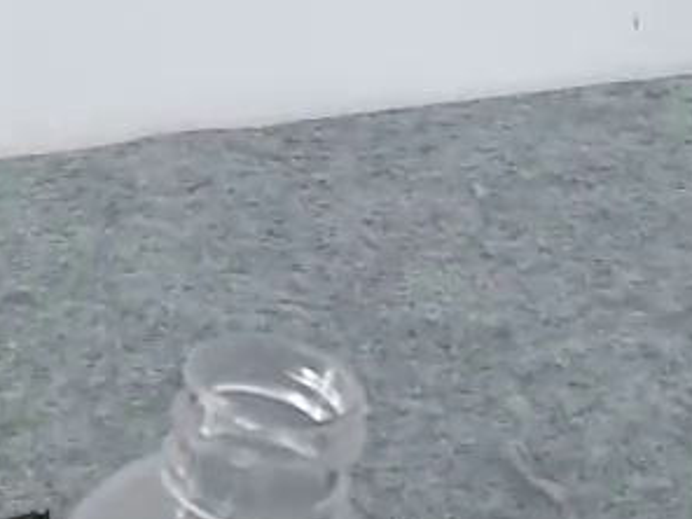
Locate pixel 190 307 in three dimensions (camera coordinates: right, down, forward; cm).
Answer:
(-6.2, 1.9, 41.5)

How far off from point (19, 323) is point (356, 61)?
223mm

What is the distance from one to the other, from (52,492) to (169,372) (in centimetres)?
6.8

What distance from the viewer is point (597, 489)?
1.182 ft

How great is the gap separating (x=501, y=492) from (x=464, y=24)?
0.265 metres

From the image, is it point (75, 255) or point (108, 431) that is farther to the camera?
point (75, 255)

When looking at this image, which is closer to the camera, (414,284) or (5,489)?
(5,489)

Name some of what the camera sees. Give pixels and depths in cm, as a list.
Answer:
- uncapped bottle (258, 447): 11.7 cm

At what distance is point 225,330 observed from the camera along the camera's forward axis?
404mm

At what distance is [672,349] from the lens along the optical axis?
1.382ft

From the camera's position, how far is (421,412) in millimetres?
382

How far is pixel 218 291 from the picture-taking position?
42.5 centimetres

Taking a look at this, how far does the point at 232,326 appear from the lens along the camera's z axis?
16.04 inches

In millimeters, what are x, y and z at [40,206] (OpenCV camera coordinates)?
(-136, -24, 462)

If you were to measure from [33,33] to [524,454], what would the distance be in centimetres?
28.3

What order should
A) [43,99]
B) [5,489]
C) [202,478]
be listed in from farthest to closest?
[43,99]
[5,489]
[202,478]

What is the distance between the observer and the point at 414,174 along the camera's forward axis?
19.88 inches

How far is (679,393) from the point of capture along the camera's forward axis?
40.0 cm
